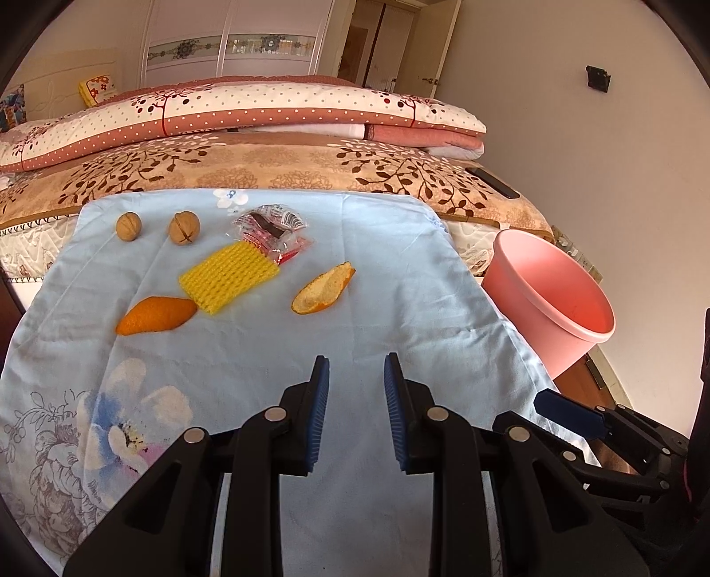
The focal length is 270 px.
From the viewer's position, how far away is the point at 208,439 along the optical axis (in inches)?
2.51

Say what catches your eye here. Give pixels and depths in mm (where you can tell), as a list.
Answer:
- leaf-patterned blanket [311,164]: 441 mm
- yellow foam net [229,276]
- crumpled clear-and-red wrapper [273,231]
- light blue cloth [275,355]: 182 mm
- dark phone [493,182]: 602 mm
- pink bin [559,298]: 380 mm

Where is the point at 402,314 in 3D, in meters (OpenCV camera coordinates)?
(0.041, 0.019, 0.237)

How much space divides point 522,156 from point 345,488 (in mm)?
1876

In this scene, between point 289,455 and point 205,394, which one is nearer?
point 289,455

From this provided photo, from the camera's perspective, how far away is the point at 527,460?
2.08 inches

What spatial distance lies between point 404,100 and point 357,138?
0.156m

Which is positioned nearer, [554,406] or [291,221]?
[554,406]

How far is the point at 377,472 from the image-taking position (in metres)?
0.135

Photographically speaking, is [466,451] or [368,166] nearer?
[466,451]

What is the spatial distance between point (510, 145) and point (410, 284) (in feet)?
5.870

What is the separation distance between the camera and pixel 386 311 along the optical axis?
0.777 ft

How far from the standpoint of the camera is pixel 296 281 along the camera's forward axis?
0.797 ft

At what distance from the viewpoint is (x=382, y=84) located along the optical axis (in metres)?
2.764

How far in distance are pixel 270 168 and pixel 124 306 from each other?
0.324 meters

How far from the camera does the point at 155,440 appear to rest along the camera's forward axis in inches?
4.42

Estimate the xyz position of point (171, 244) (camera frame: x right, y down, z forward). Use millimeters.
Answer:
(-195, -51, 239)

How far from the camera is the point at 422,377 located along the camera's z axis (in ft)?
0.629
